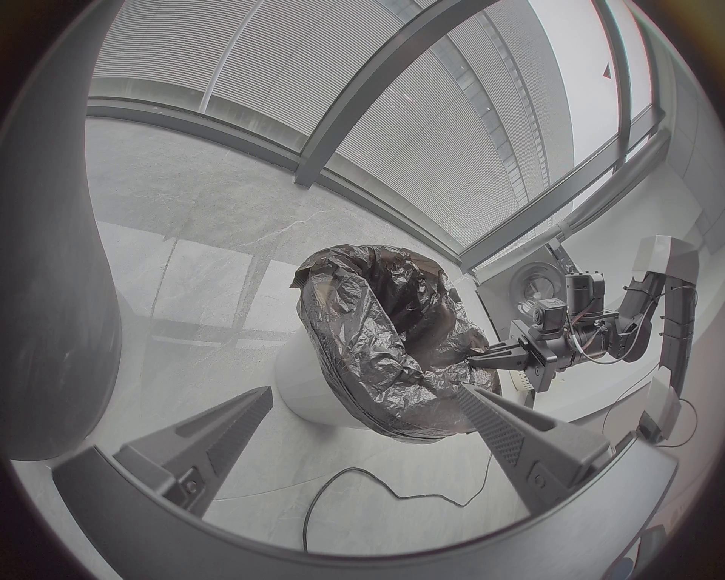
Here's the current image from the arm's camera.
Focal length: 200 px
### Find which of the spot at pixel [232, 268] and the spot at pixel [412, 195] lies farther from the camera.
The spot at pixel [412, 195]

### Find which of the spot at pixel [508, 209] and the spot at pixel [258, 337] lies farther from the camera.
The spot at pixel [508, 209]

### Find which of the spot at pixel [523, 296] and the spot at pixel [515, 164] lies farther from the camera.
The spot at pixel [523, 296]

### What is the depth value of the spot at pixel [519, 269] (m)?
Roughly 1.27 m

